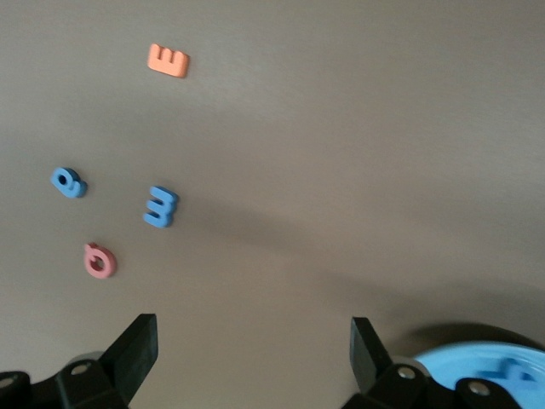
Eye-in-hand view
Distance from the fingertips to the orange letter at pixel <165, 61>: 0.23 m.
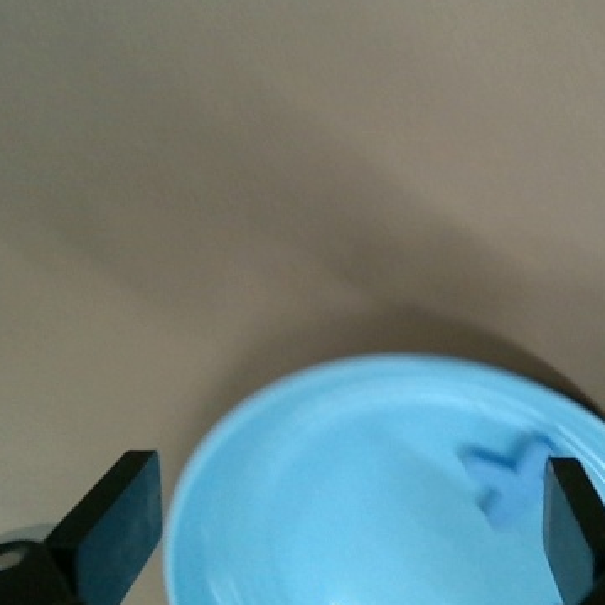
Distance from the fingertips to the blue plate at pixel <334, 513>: 0.10 m.
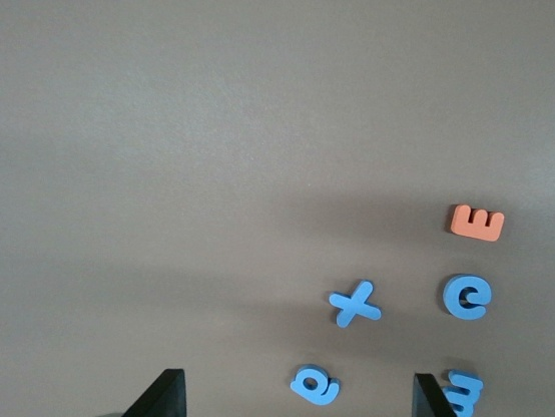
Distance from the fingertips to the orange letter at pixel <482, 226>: 0.17 m.
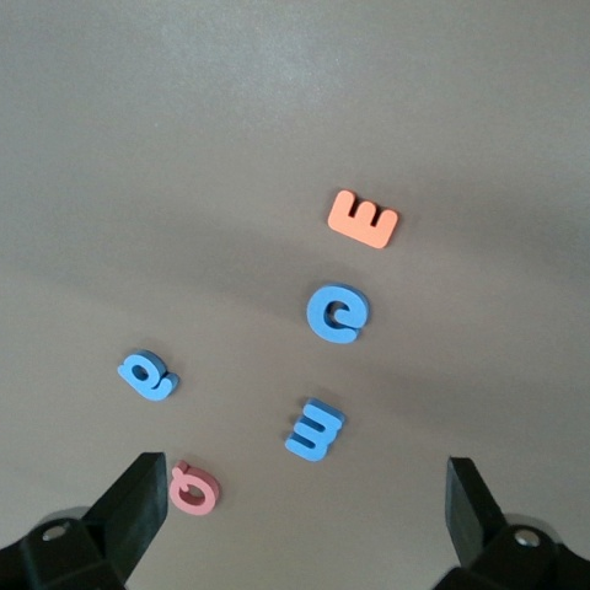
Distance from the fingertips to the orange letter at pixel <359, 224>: 0.13 m.
